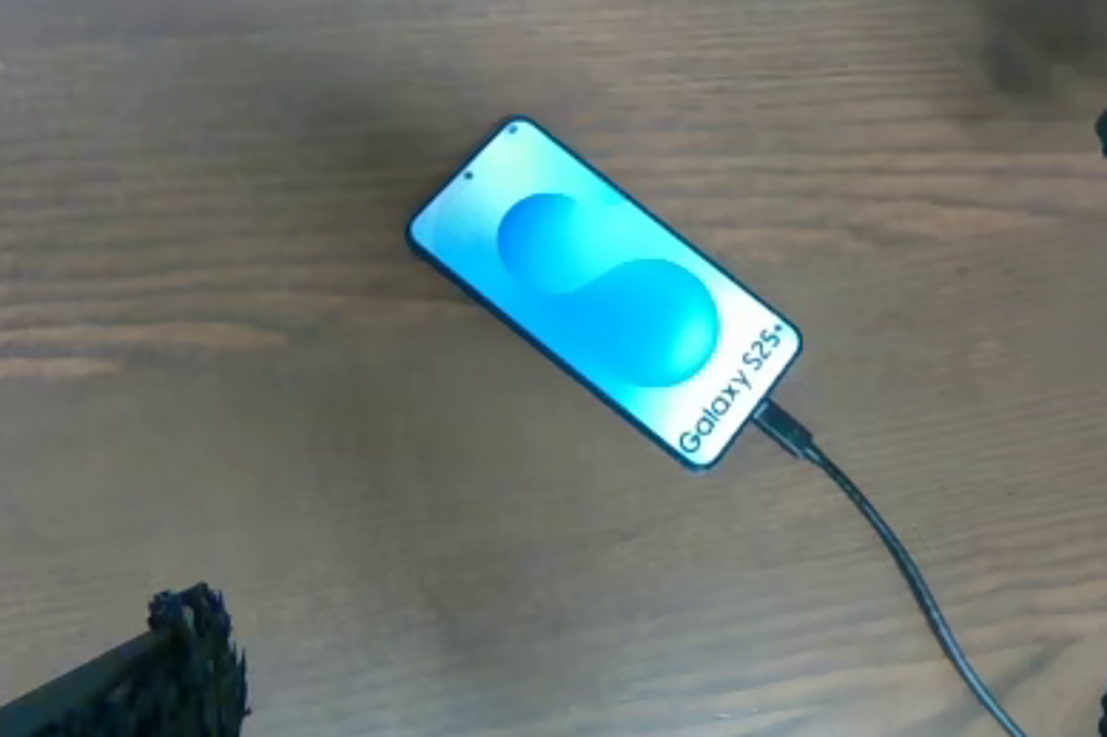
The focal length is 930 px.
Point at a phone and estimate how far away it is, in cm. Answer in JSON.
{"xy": [675, 342], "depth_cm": 37.2}
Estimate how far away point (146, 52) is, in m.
0.382
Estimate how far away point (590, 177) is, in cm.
38.9
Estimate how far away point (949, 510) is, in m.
0.382
